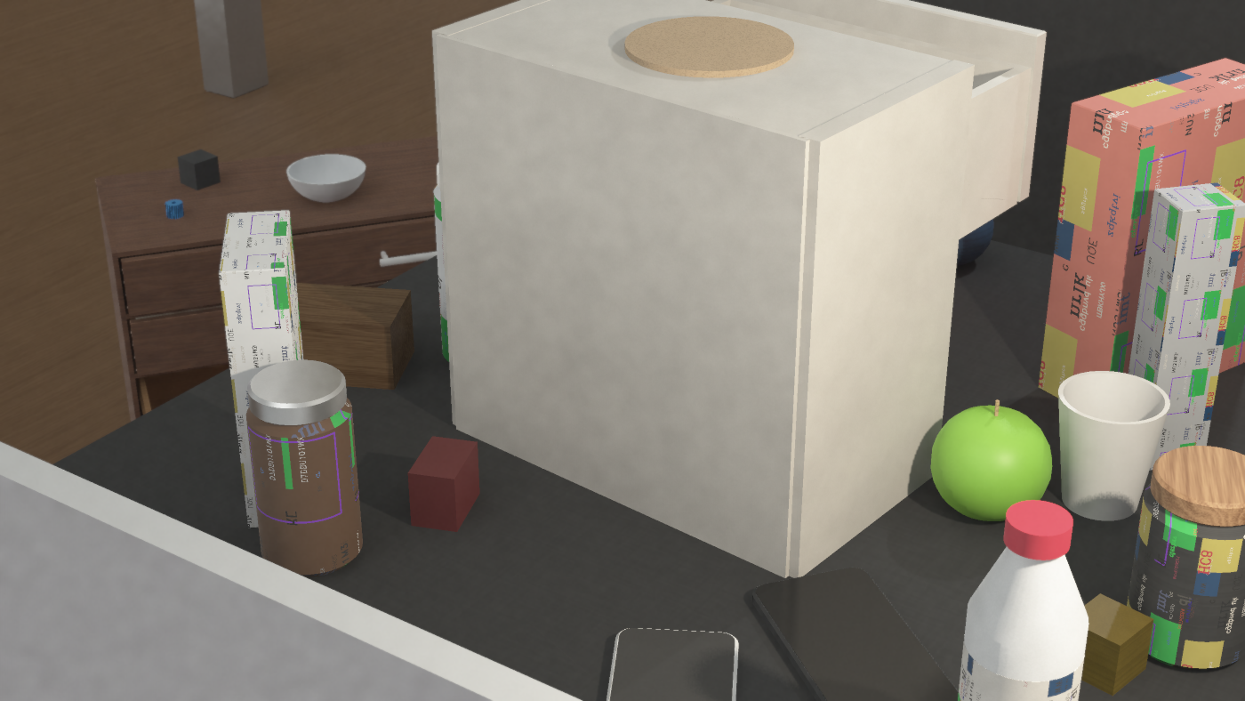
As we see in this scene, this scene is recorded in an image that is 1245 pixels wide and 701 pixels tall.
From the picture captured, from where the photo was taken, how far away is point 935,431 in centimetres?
119.7

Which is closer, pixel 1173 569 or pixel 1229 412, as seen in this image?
pixel 1173 569

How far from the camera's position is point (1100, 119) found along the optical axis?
1201mm

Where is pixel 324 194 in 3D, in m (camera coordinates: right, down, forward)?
(-0.434, -0.227, 2.706)

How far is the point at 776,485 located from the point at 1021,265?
19.31 inches

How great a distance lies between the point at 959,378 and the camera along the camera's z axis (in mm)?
1331

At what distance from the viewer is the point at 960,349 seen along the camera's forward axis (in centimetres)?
137.1

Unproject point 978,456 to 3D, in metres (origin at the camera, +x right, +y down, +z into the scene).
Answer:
(0.216, 0.064, 1.130)

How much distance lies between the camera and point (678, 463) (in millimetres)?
1138

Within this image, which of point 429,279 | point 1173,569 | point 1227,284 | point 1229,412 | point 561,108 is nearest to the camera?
point 1173,569

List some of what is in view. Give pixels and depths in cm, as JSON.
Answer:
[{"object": "cup", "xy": [1105, 447], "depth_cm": 113.5}, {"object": "cube", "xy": [1114, 644], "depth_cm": 100.1}]

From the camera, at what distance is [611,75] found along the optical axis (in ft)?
3.524

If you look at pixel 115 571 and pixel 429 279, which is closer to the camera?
pixel 115 571

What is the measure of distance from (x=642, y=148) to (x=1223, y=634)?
41.9 cm

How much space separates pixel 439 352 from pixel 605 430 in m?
0.238

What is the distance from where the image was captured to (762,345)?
1056 millimetres

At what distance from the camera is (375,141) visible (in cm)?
427.4

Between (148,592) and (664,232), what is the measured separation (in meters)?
0.374
